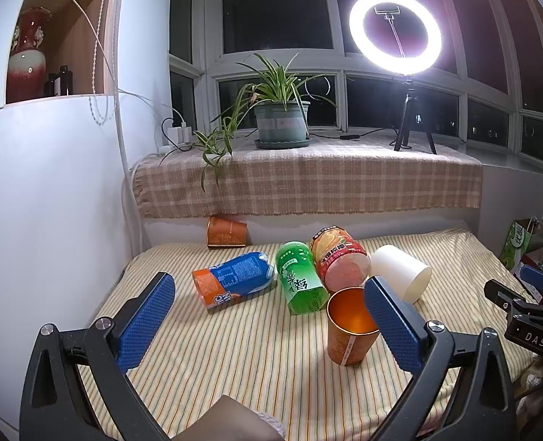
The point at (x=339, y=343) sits 8.4 inches from the camera.
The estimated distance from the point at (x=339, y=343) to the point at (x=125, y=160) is 22.4 inches.
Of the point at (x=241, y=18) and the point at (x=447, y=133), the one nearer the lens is the point at (x=241, y=18).
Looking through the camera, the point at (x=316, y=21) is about 33.6 inches away.
